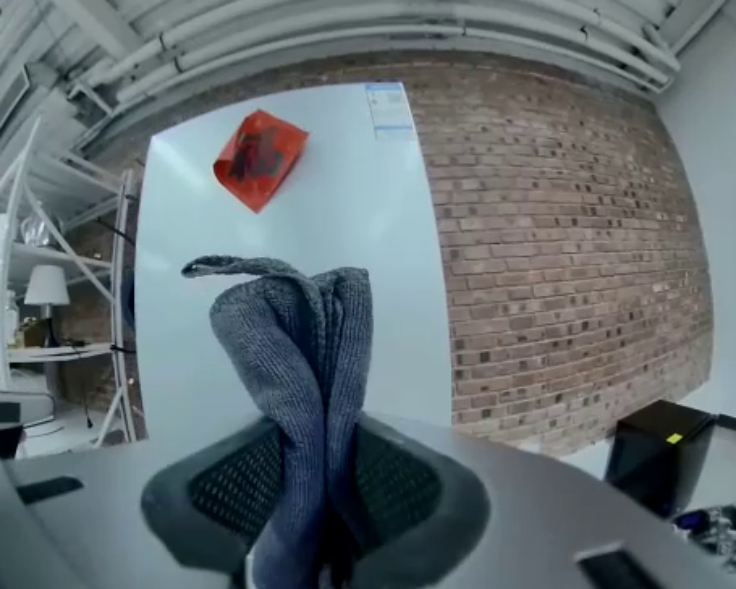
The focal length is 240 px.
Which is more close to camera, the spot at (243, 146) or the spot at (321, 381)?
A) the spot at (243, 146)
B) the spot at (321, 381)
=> B) the spot at (321, 381)
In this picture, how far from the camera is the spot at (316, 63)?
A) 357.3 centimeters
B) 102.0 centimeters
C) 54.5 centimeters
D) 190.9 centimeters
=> B) 102.0 centimeters
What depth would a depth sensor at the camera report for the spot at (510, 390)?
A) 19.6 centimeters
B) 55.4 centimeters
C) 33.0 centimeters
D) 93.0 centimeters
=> D) 93.0 centimeters
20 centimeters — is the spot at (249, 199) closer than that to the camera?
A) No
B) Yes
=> A) No
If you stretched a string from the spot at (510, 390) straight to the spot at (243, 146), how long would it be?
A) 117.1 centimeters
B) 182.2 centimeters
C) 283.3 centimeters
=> A) 117.1 centimeters
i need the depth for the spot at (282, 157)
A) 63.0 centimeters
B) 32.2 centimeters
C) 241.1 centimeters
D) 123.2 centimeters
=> B) 32.2 centimeters
